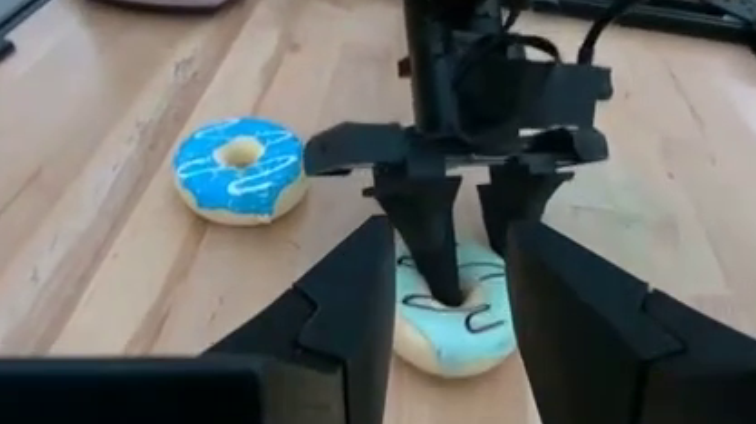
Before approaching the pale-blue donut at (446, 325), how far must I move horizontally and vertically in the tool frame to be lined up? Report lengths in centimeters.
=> right by 1.6 centimeters / down by 12.9 centimeters
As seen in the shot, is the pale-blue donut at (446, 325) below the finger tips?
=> yes
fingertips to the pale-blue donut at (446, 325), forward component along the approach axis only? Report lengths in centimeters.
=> 14.1 centimeters
